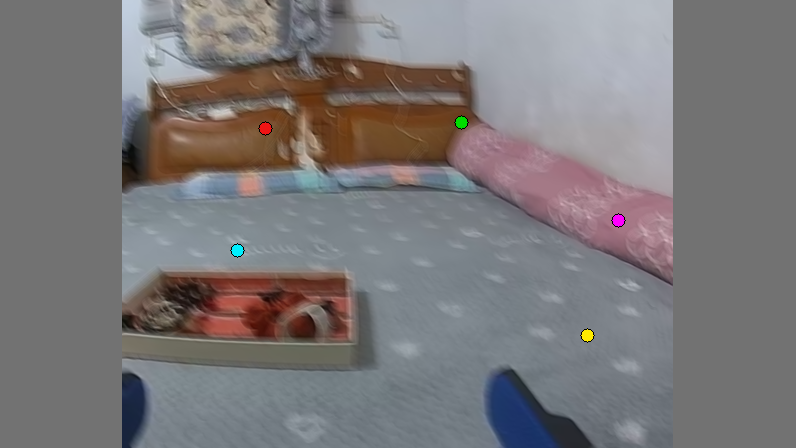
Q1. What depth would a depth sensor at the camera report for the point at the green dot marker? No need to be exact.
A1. 219 cm.

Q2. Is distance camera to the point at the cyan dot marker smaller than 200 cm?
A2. Yes.

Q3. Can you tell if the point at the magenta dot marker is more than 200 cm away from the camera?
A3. No.

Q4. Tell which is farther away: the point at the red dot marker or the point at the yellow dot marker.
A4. The point at the red dot marker.

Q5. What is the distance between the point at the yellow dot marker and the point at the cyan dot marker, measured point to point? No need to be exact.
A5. 73 cm.

